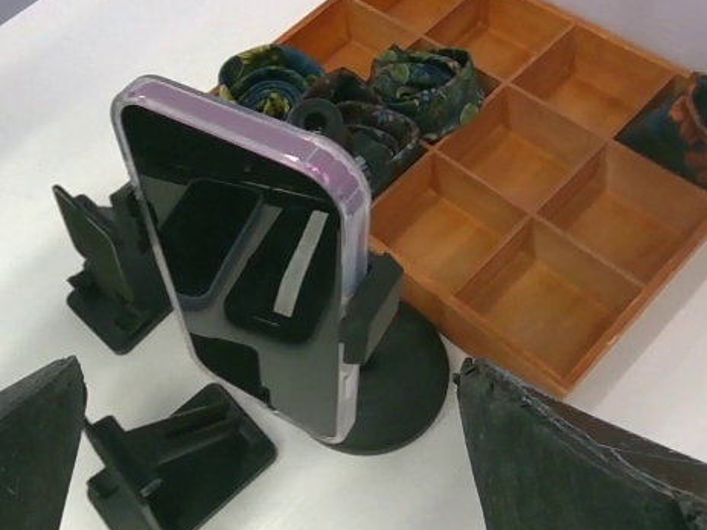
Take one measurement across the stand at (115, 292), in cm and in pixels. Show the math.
Real span ~ 11.4 cm
Edge pixels: (86, 196), (132, 346)
Apparent span = sqrt((132 - 86)**2 + (346 - 196)**2) = 157 px
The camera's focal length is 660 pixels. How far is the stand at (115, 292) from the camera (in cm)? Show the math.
Distance = focal length * real span / apparent span = 660 * 11.4 / 157 = 47.9 cm
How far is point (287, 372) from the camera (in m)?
0.23
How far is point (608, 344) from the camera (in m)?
0.39
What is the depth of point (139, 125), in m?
0.17
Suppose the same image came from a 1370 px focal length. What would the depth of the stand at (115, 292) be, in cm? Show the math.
Distance = focal length * real span / apparent span = 1370 * 11.4 / 157 = 99.5 cm
